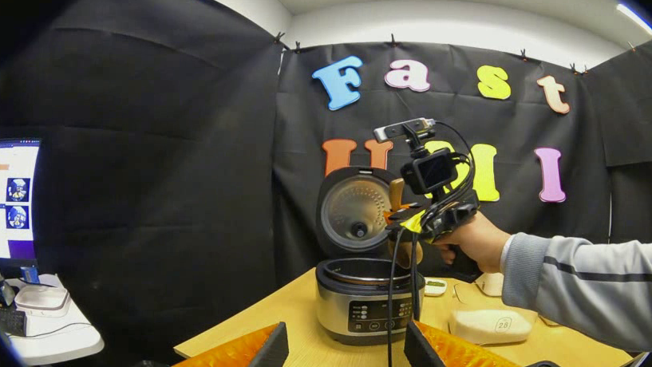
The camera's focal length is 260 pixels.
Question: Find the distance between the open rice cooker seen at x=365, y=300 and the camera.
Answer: ~38.5 centimeters

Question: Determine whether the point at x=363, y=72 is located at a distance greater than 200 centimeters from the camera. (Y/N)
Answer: N

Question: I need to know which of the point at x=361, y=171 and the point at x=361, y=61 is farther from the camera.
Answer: the point at x=361, y=61

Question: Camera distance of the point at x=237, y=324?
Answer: ~45.8 centimeters

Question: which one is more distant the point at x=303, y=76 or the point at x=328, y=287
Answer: the point at x=303, y=76

